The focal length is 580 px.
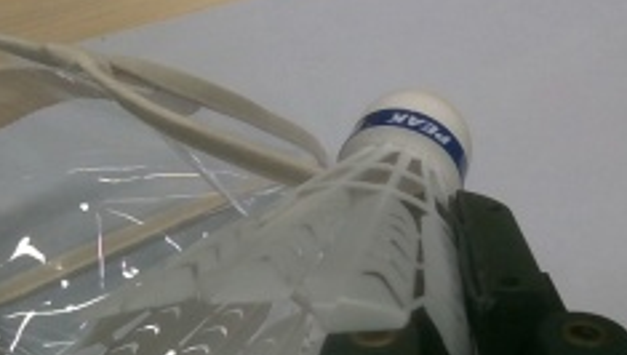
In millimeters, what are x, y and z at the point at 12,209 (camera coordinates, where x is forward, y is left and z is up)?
(348, 167, -19)

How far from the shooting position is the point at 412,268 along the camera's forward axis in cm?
9.0

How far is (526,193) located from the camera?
0.38 metres

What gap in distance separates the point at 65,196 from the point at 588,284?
0.33m

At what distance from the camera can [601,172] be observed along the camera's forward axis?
0.39 meters

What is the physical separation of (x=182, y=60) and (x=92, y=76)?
221mm

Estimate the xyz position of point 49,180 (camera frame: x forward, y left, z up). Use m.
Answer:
(0.355, 0.150, -0.002)

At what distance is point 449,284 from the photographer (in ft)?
0.29

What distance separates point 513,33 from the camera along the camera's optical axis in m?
0.43

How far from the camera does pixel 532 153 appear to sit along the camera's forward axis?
393 mm

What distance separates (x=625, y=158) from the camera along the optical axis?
400 millimetres

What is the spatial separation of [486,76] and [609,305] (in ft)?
0.60

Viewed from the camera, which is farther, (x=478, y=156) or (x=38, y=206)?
(x=478, y=156)

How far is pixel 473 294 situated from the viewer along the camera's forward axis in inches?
3.19

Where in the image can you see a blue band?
(414, 124)

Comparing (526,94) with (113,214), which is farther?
(526,94)

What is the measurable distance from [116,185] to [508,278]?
1.022 ft

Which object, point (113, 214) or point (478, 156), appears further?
point (478, 156)
